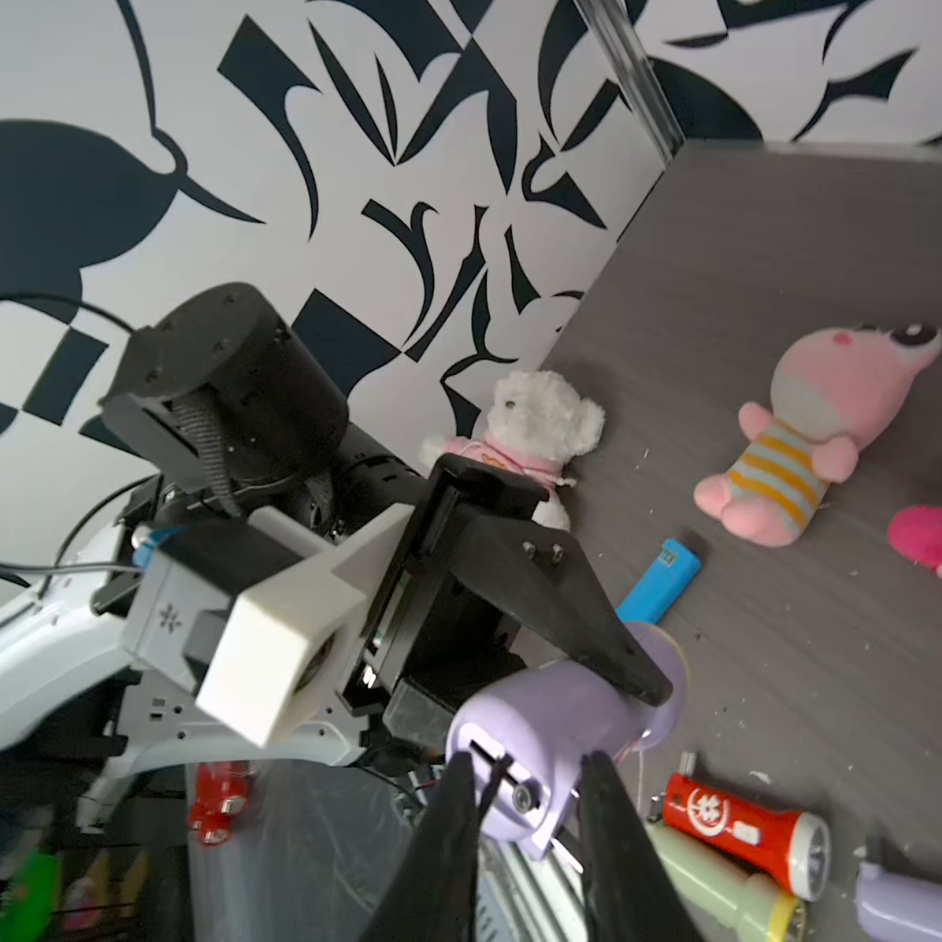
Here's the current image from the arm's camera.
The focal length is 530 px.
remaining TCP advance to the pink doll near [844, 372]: 33.3 centimeters
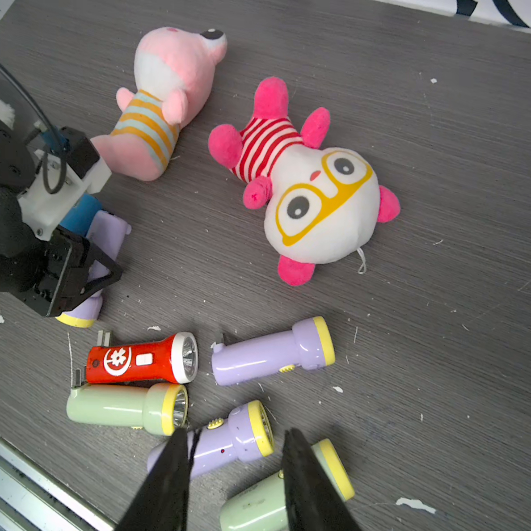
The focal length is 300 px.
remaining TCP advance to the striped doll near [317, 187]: 22.1 centimeters
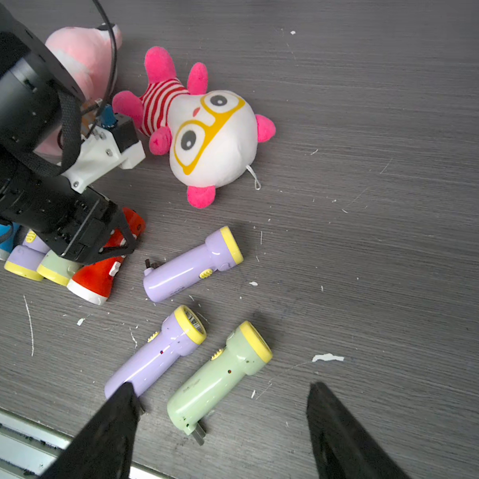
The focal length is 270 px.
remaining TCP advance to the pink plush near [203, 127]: 25.4 centimeters
